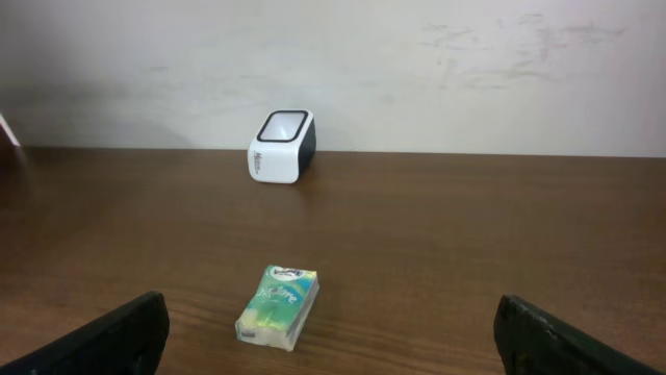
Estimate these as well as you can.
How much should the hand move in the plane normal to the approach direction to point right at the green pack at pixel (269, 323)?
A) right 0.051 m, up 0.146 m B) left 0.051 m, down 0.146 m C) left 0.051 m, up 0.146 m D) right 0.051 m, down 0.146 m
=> B
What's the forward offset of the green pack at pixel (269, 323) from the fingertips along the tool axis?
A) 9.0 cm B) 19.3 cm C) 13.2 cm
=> C
